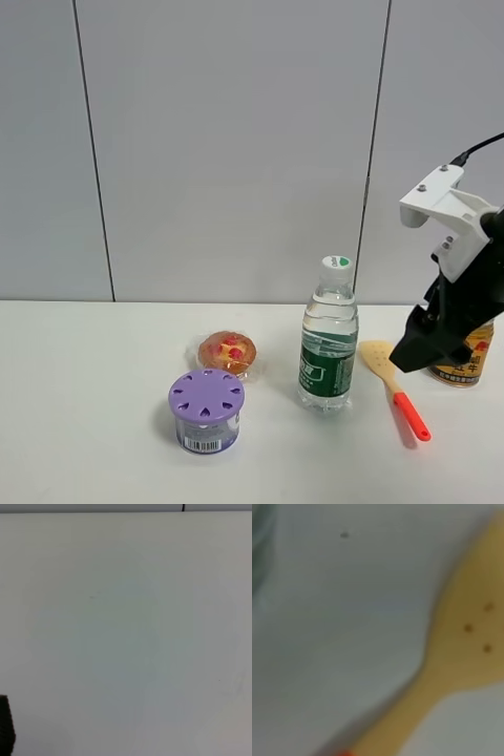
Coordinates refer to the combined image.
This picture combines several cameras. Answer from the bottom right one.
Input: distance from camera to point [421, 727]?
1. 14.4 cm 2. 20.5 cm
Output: 2
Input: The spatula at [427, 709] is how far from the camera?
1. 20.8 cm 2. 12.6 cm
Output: 1
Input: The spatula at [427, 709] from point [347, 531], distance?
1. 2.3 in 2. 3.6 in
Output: 1
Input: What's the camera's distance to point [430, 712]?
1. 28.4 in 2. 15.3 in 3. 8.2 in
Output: 3
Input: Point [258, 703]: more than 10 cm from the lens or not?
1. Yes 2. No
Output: 1
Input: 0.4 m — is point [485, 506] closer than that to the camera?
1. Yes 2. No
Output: 1
